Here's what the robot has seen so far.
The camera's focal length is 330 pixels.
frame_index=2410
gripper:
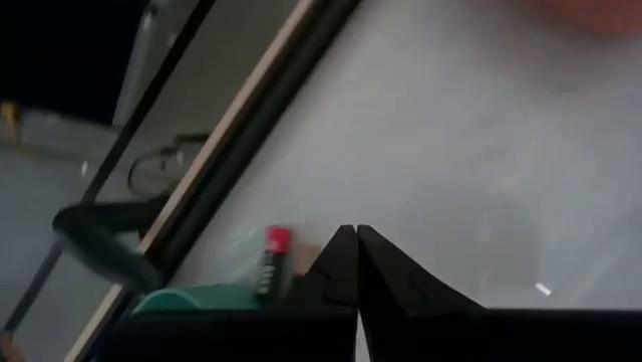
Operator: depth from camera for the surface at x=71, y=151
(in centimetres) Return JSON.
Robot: {"value_cm": 142}
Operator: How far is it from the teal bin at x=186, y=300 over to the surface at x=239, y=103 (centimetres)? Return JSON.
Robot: {"value_cm": 12}
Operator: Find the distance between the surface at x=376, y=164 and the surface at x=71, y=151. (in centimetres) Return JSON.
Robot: {"value_cm": 168}
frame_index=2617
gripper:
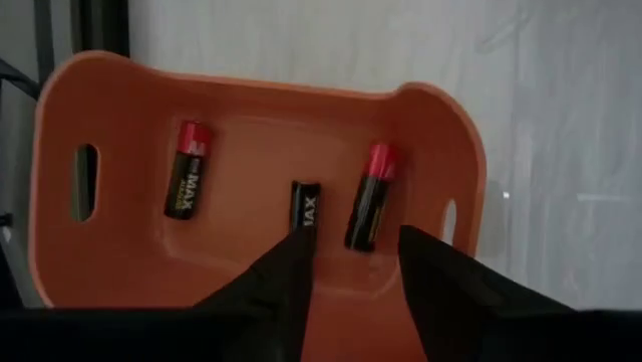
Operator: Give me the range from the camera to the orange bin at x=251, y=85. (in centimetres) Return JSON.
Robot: {"value_cm": 13}
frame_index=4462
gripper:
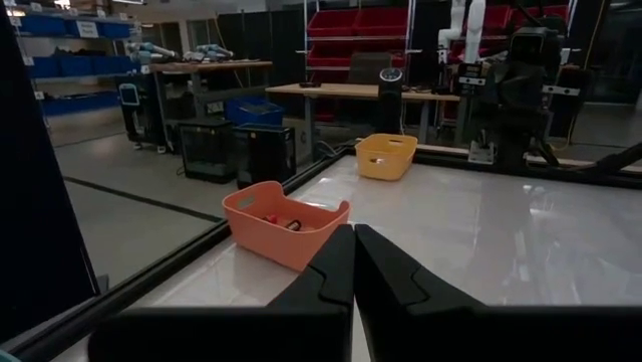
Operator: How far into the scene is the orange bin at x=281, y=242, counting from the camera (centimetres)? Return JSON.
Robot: {"value_cm": 36}
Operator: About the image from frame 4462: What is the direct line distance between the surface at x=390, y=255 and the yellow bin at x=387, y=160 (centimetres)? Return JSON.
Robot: {"value_cm": 56}
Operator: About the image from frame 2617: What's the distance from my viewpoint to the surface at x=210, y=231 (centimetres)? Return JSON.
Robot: {"value_cm": 17}
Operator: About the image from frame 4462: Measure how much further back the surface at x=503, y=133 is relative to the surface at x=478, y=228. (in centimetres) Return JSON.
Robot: {"value_cm": 19}
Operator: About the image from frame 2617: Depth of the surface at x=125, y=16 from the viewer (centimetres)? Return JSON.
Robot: {"value_cm": 17}
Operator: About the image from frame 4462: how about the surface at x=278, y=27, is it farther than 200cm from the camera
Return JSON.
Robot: {"value": true}
